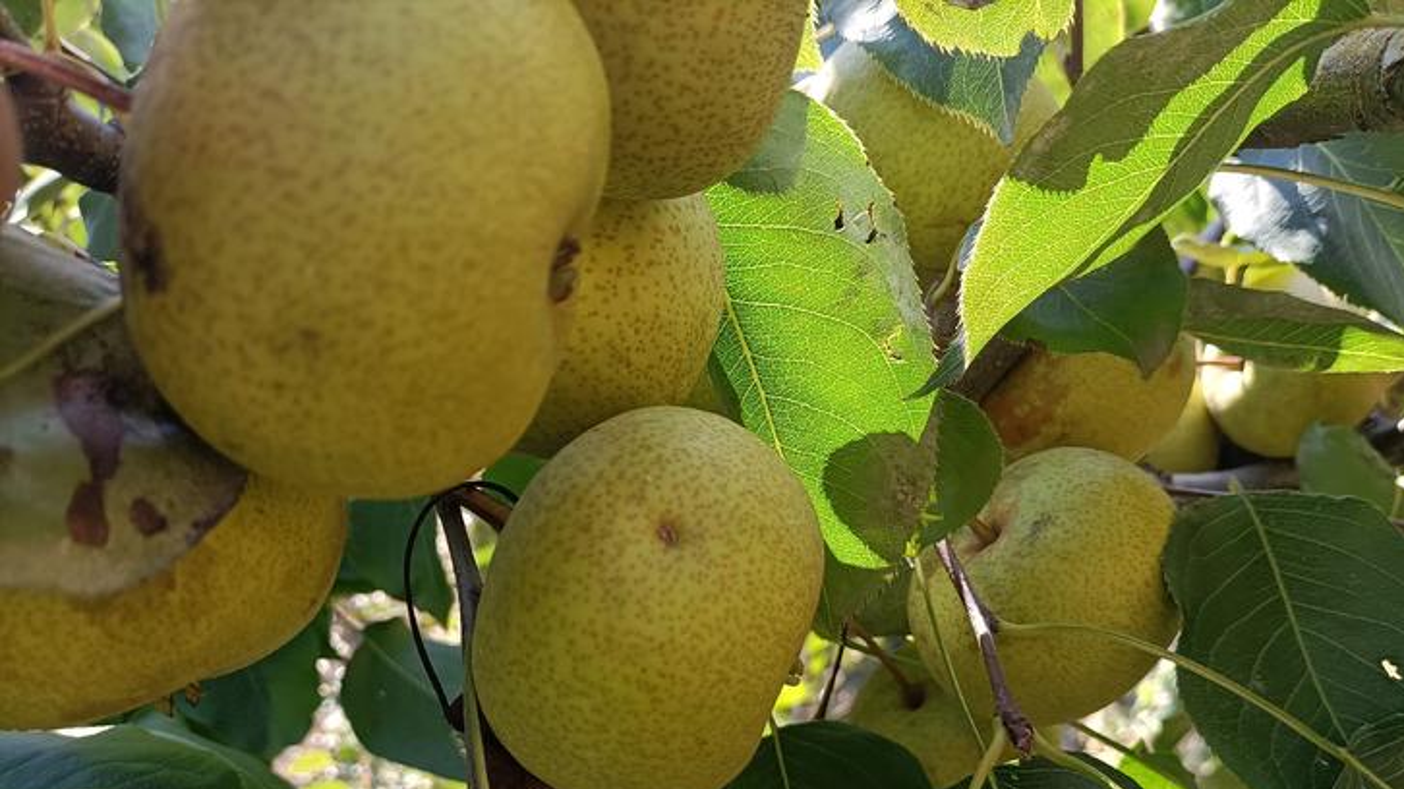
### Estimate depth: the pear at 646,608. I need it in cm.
About 38.5 cm.

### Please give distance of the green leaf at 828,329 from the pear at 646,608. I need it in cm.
About 8.0 cm.

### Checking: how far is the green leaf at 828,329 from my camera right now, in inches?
About 17.2 in.

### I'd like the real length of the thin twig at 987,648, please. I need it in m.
About 0.048 m.

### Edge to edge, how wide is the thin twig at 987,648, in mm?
About 4 mm.

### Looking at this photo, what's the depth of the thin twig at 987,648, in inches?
About 19.0 in.

